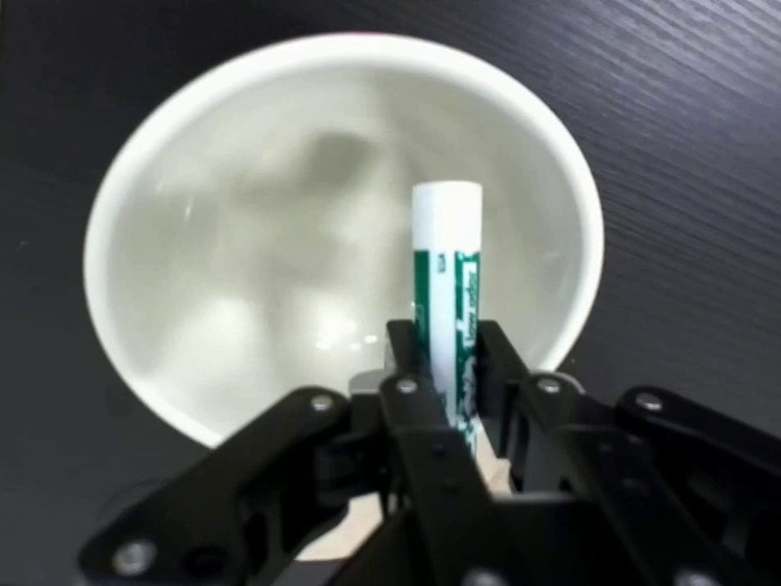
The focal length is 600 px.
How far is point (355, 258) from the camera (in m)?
0.202
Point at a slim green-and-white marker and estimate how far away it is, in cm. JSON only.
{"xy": [448, 200], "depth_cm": 14.6}
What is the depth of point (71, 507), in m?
0.272
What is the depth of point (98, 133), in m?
0.180
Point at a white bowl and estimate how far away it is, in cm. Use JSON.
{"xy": [250, 234], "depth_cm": 18.6}
